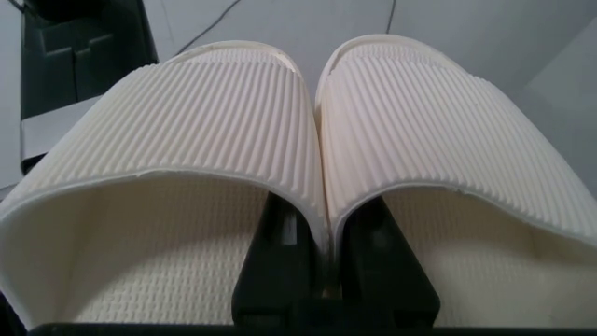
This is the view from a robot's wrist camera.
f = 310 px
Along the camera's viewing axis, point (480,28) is 34.9cm out.
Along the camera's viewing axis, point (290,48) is 82.5cm out.
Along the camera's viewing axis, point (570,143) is 28.8cm out.
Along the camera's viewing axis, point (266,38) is 84.7cm out.
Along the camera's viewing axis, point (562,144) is 29.5cm out.
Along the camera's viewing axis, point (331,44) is 81.9cm out.
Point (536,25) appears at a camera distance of 28.4cm.
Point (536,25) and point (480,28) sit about 7.2cm from each other.
